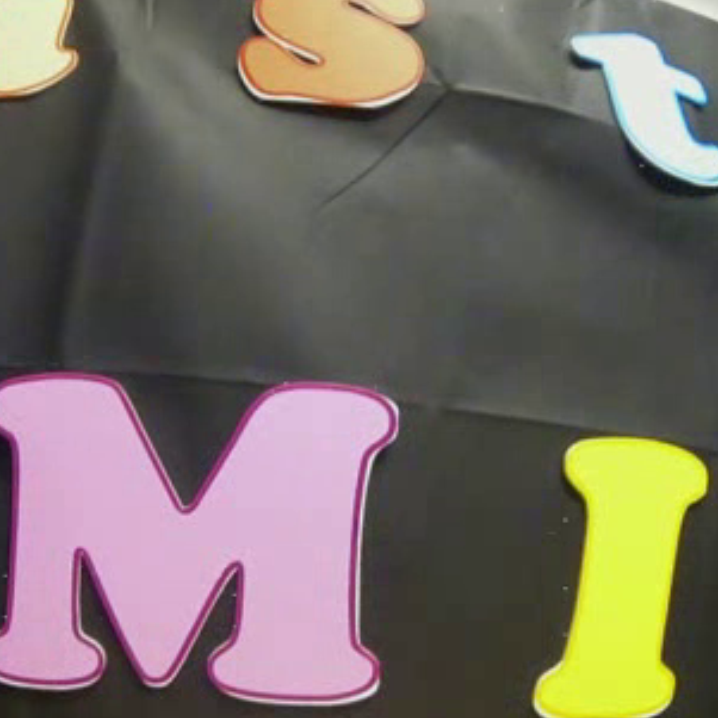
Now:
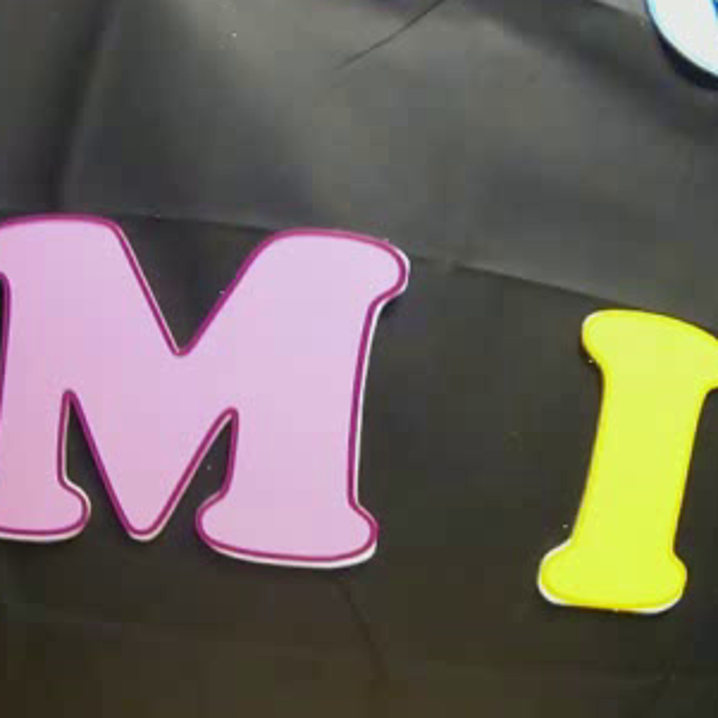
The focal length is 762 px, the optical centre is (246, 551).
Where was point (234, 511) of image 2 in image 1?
[244, 657]
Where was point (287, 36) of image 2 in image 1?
[271, 172]
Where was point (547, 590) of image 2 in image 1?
[543, 709]
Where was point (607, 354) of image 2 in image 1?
[589, 481]
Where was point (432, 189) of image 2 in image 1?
[418, 330]
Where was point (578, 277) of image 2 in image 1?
[559, 409]
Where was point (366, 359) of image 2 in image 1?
[361, 508]
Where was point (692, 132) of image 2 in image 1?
[662, 242]
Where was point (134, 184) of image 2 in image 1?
[132, 337]
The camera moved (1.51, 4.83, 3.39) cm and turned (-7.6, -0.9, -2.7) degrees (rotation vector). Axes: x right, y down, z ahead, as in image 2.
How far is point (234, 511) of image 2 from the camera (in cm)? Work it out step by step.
Same point in image 1: (244, 657)
Lens distortion: too large to triangulate
Estimated depth ≈ 57.5 cm
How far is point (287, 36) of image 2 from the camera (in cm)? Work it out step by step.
Same point in image 1: (271, 172)
Lens distortion: too large to triangulate
Estimated depth ≈ 50.8 cm
